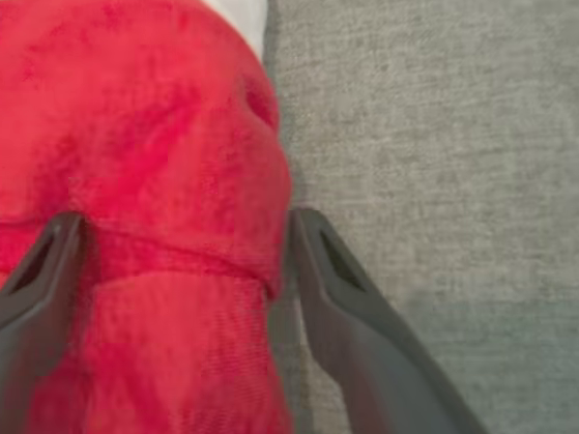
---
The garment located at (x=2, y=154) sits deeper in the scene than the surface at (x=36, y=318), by 2.4 centimeters.
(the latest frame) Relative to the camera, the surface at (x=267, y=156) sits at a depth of 9.8 centimeters.
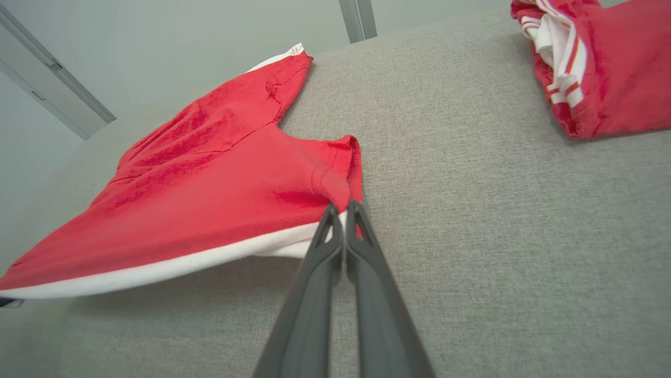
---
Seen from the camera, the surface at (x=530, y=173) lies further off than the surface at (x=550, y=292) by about 3.8 centimeters.
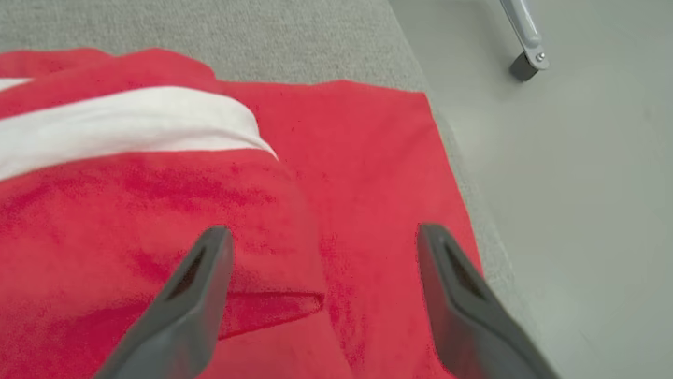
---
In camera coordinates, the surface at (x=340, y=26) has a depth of 27.9 centimeters.
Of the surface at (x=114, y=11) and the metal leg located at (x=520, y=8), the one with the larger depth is the metal leg located at (x=520, y=8).
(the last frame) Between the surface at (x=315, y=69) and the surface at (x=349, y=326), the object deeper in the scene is the surface at (x=315, y=69).
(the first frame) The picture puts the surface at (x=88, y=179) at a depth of 9.9 centimeters.
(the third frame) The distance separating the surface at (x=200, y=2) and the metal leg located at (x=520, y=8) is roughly 78.2 centimeters.
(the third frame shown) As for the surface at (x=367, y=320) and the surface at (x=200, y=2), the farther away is the surface at (x=200, y=2).
